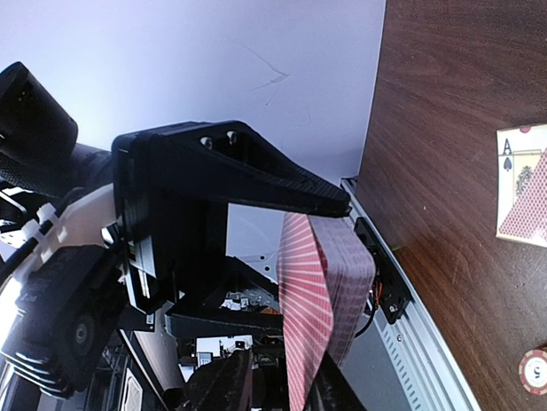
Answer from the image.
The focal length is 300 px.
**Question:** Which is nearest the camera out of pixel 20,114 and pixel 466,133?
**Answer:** Pixel 20,114

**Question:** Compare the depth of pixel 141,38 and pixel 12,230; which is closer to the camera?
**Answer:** Pixel 12,230

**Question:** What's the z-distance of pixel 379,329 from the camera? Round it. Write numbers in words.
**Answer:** Forty-five centimetres

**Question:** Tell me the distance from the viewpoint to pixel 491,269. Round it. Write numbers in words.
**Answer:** Twenty-three centimetres

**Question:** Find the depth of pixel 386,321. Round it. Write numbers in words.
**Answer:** Forty-three centimetres

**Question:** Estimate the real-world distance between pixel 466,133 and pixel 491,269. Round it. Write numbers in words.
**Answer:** Fourteen centimetres

